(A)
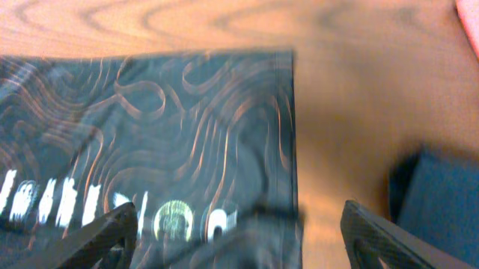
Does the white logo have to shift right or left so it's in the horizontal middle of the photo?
Right.

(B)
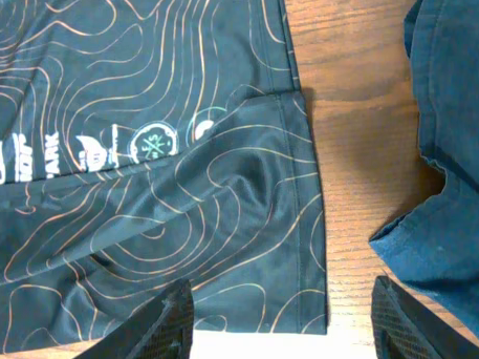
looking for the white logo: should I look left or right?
Left.

